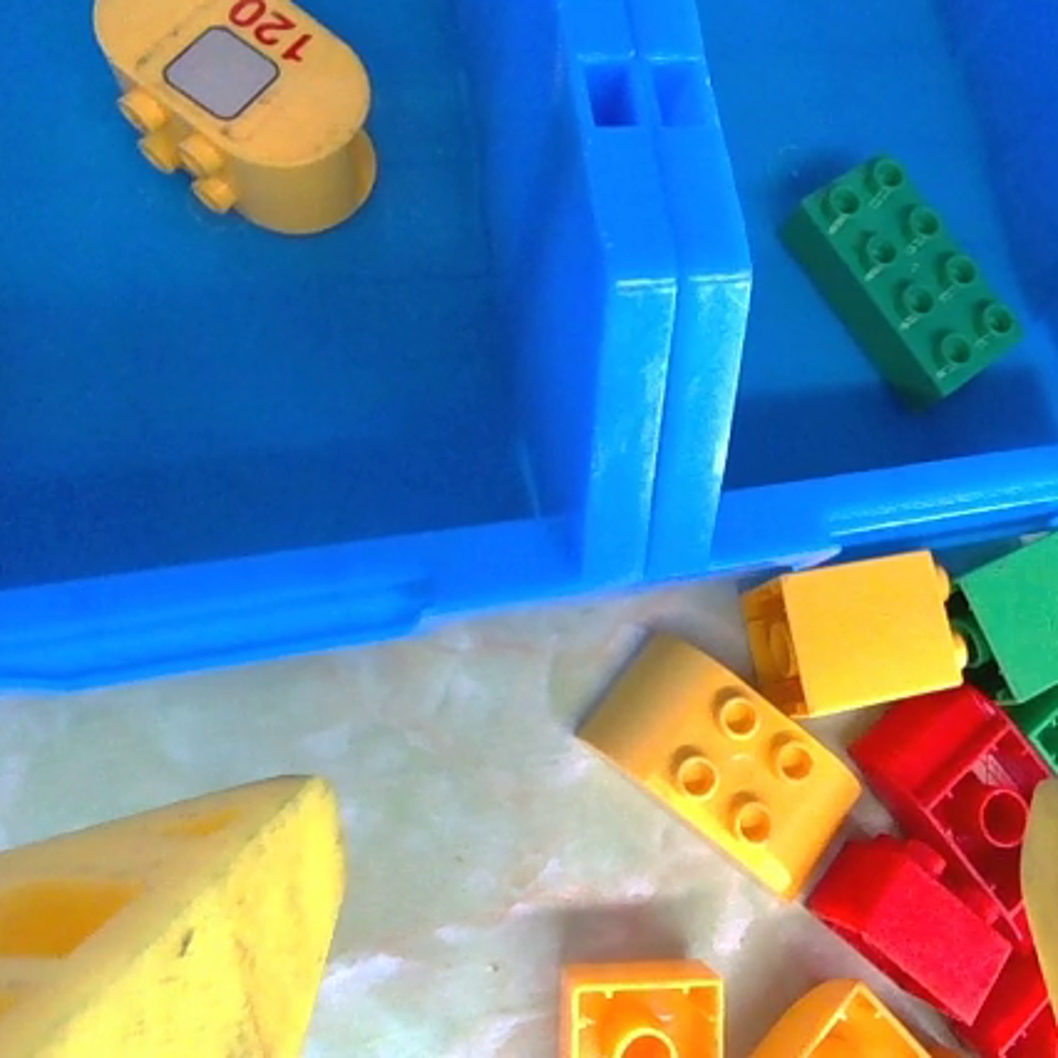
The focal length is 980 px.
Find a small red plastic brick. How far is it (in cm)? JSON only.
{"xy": [882, 897], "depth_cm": 20.5}
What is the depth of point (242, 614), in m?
0.168
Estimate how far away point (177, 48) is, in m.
0.214
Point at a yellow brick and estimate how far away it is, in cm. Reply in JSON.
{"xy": [679, 723], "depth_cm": 21.8}
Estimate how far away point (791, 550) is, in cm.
19.5
